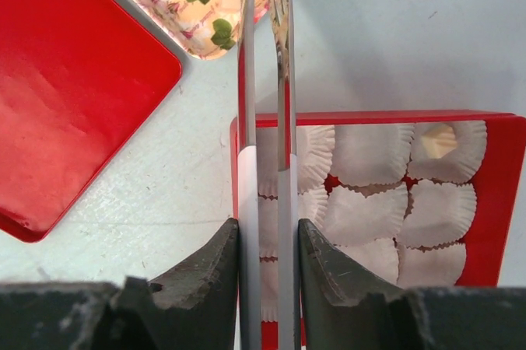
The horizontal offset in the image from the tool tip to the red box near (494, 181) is 22 cm right.
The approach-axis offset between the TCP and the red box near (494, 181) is 12 cm.
